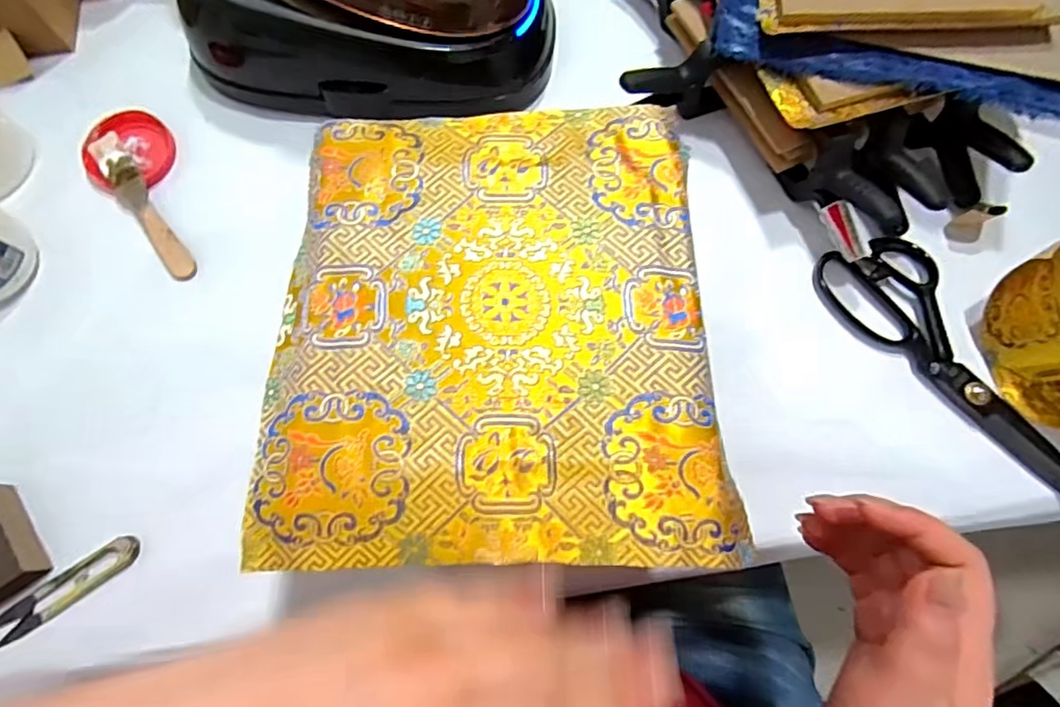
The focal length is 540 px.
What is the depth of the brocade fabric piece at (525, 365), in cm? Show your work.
Edge pixels: (240, 539), (751, 536)
Physical span parallel to the image plane ≈ 24.4 cm
Apparent span = √((751 − 240)² + (539 − 536)²) = 511 px
Distance from the camera = focal length × physical span / apparent span = 540 × 24.4 / 511 = 25.8 cm
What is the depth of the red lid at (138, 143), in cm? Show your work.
Edge pixels: (80, 150), (177, 150)
Physical span parallel to the image plane ≈ 8.0 cm
Apparent span = 177 − 80 = 97 px
Distance from the camera = focal length × physical span / apparent span = 540 × 8.0 / 97 = 44.5 cm
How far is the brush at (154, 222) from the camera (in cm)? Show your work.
Edge pixels: (113, 160), (187, 280)
Physical span parallel to the image plane ≈ 11.2 cm
Apparent span = √((187 − 113)² + (280 − 160)²) = 141 px
Distance from the camera = focal length × physical span / apparent span = 540 × 11.2 / 141 = 42.9 cm
